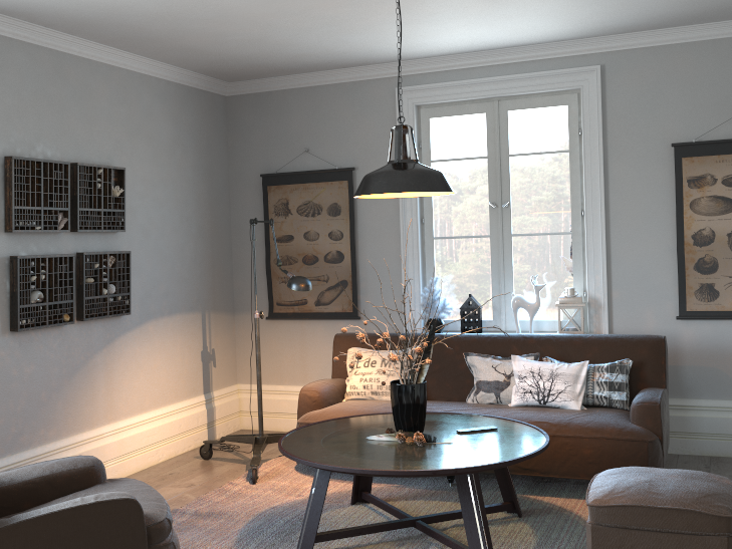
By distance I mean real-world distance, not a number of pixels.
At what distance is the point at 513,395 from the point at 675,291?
1.38m

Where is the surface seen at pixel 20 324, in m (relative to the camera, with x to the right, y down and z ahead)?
(-1.89, 0.27, 4.79)

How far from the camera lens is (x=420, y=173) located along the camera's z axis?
13.5 ft

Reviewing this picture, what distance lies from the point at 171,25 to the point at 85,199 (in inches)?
45.6

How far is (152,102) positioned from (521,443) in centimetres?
351

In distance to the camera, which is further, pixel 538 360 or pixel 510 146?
pixel 510 146

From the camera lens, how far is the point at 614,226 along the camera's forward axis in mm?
5993

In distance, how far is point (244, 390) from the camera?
7050 mm

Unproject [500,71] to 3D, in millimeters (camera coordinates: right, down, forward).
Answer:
(933, -1410, 6219)

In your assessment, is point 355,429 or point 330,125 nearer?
point 355,429

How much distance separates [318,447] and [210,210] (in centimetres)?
304

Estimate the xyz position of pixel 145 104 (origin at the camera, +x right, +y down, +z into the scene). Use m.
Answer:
(-1.51, -1.16, 6.00)

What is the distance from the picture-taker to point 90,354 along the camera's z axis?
17.8 feet

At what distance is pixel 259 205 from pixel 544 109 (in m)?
2.28

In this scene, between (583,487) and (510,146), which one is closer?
(583,487)

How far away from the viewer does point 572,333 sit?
5.95m

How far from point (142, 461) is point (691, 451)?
3.57 metres

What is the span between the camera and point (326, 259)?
265 inches

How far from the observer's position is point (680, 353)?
5878 mm

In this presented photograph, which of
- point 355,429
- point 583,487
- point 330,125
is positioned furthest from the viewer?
point 330,125

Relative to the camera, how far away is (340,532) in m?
4.16

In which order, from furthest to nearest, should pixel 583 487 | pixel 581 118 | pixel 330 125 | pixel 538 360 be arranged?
pixel 330 125, pixel 581 118, pixel 538 360, pixel 583 487

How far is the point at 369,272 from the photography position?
6645 millimetres
